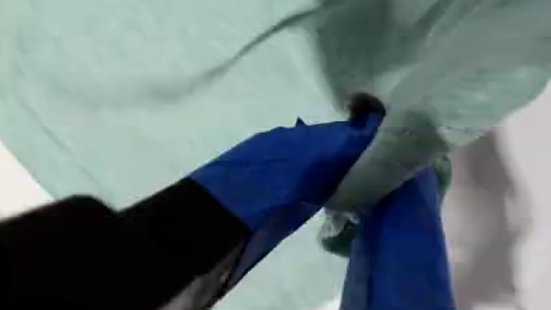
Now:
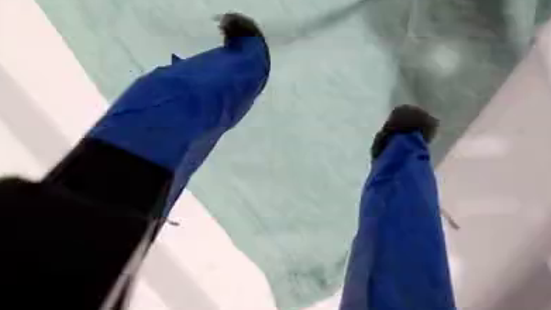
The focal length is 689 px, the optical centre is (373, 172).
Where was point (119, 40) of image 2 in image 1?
[25, 106]
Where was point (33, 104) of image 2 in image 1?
out of view
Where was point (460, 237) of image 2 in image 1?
hidden
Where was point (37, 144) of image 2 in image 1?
out of view
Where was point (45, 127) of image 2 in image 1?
out of view
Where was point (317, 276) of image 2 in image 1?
out of view
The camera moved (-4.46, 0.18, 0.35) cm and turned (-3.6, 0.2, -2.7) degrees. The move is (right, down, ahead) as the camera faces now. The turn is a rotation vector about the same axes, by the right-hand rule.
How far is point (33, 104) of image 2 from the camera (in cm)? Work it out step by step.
Match in image 1: out of view, so can't triangulate
Estimated depth ≈ 35.5 cm
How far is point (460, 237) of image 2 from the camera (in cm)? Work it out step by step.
Match in image 1: hidden, so can't triangulate
Estimated depth ≈ 31.6 cm
